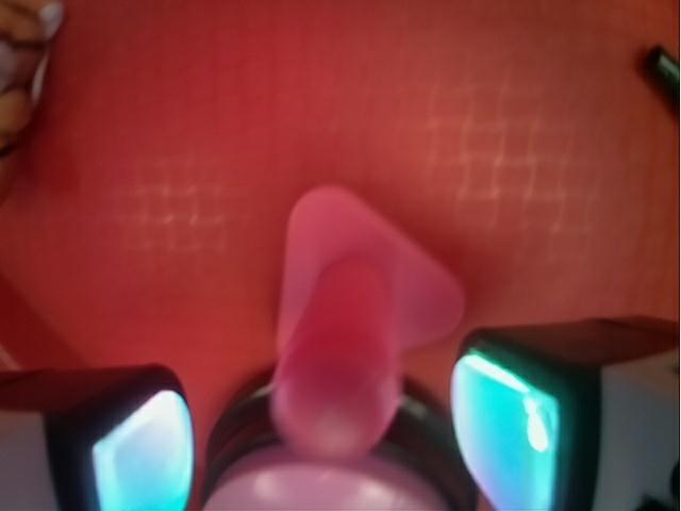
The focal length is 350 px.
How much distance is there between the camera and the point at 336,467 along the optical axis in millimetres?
74

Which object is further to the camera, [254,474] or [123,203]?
[123,203]

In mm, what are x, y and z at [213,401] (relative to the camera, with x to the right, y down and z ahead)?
(-34, 44, 108)

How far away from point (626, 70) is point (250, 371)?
12.4cm

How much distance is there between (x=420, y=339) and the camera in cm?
8.1

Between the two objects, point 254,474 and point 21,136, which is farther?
point 21,136

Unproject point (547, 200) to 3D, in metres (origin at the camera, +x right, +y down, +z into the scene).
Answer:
(0.054, -0.014, 0.082)

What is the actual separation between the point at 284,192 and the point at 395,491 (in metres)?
0.074

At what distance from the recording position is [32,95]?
0.285 feet

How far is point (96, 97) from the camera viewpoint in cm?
9.2

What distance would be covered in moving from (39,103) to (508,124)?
12.8 cm

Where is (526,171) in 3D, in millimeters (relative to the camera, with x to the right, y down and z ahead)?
(48, -21, 81)

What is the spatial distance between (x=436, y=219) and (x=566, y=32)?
52mm

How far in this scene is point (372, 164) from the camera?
0.281ft

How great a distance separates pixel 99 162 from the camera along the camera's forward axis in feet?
0.315

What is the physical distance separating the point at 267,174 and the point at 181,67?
0.116ft

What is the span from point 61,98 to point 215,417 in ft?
0.346

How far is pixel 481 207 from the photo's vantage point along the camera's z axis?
3.32 inches

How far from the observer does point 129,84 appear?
90 millimetres

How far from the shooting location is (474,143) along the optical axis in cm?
8.1
